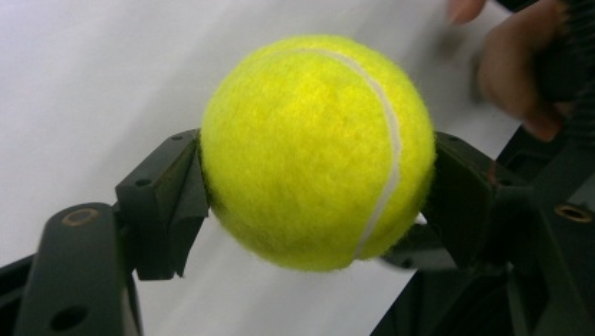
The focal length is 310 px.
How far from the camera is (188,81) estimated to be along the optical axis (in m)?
0.156

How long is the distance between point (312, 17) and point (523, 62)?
0.365 feet

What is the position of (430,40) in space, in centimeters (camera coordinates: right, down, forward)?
(7.7, -7.3, 17.9)

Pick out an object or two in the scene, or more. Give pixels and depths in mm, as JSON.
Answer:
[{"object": "tennis ball", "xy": [318, 151], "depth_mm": 60}]

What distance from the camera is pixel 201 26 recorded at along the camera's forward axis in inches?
6.02

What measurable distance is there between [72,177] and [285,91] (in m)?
0.141

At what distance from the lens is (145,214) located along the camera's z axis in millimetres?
66

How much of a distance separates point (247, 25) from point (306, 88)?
0.114m

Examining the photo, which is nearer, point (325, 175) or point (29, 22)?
point (325, 175)

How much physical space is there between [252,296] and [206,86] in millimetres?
120

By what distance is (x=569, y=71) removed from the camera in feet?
0.470

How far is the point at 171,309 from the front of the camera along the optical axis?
6.78 inches

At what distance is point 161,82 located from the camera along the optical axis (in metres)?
0.153

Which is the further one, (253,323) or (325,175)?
(253,323)

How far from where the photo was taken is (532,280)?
6.1 cm

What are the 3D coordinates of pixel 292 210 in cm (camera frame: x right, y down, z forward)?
(-0.1, 0.9, 6.4)

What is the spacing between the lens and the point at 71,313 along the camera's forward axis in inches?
1.75

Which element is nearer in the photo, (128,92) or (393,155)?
(393,155)
